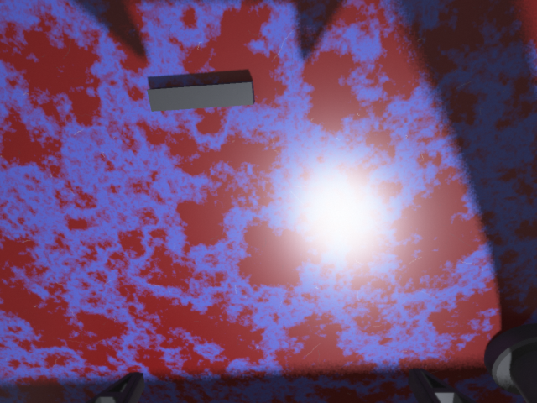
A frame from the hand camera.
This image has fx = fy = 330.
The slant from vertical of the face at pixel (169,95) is 90 deg.
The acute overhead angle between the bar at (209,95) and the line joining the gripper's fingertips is 3 deg.
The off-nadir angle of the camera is 25 deg.
